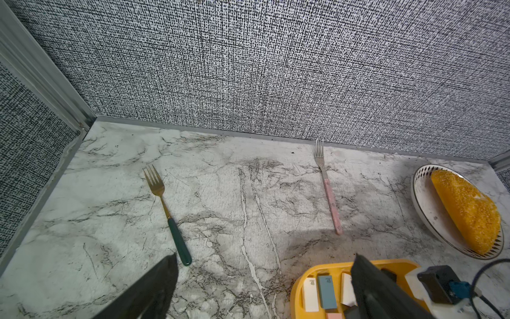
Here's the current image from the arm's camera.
[request] From the end effector's own viewpoint, up or down to point at the blue eraser @ (326, 290)?
[reply] Head down to aim at the blue eraser @ (326, 290).
[request] gripper has to go left to reach the pink-handled fork @ (319, 143)? Write 1 for yes and 0 for no.
[reply] 0
[request] In the image, to point at the white eraser @ (310, 298), up or down for the end effector?
[reply] Direction: down.
